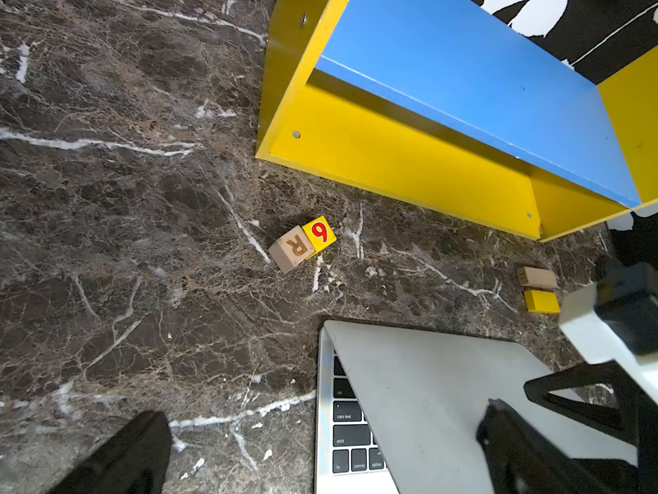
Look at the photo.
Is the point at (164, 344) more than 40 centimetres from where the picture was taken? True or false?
false
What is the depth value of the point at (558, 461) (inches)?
Its depth is about 3 inches.
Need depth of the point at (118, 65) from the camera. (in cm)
About 32 centimetres.
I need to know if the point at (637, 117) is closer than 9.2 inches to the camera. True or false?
false
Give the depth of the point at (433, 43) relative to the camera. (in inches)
About 13 inches from the camera.
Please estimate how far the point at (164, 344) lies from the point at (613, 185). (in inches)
Best guess: 21 inches.
